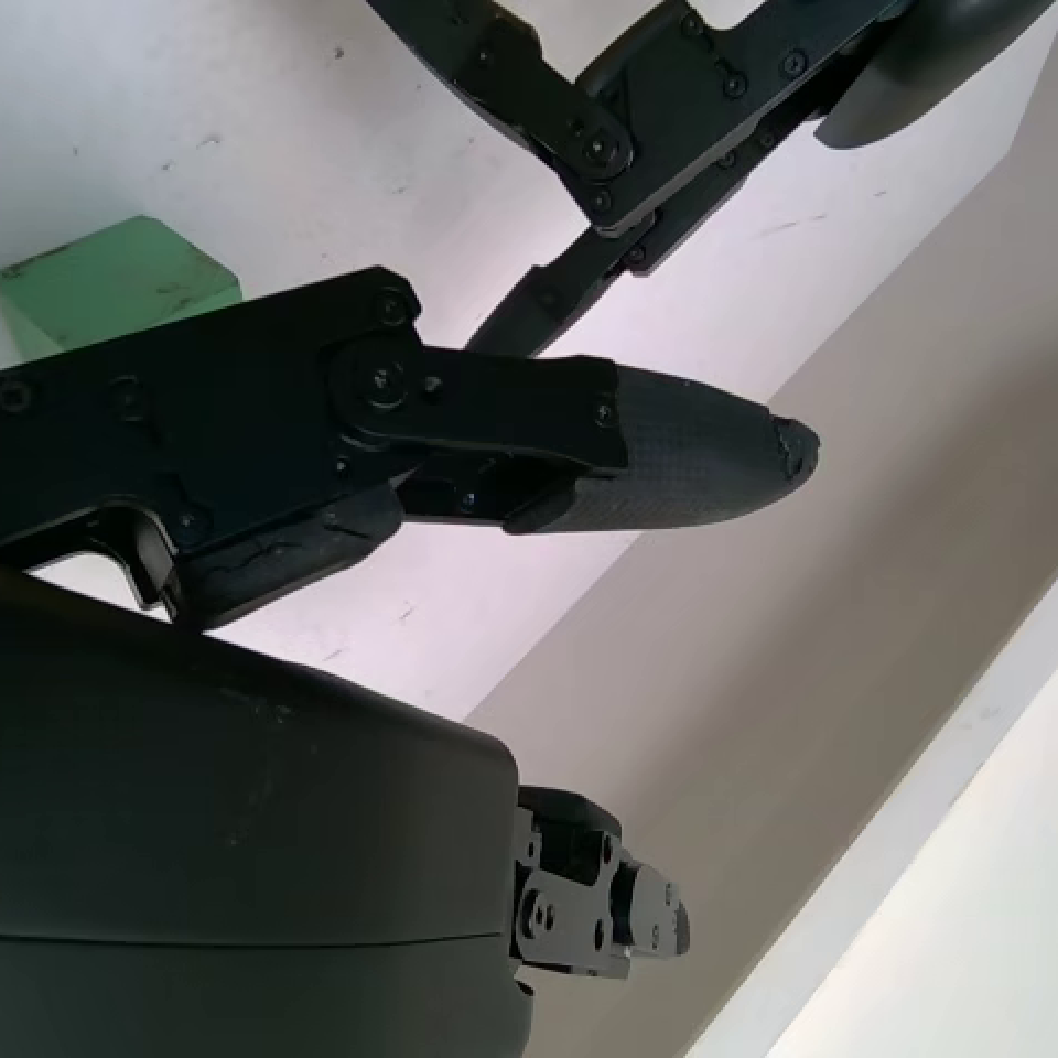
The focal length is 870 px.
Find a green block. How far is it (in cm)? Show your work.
Position in the image: (133, 276)
Edges: (3, 312), (204, 255)
Size in the image = sqrt((204 - 3)^2 + (312 - 255)^2) = 209 px
Physical size ≈ 5.4 cm
Depth = focal length * physical size / size in the image = 870 * 5.4 / 209 = 22.5 cm
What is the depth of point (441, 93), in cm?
30.1
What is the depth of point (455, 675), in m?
0.614
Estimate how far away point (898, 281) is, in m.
0.874
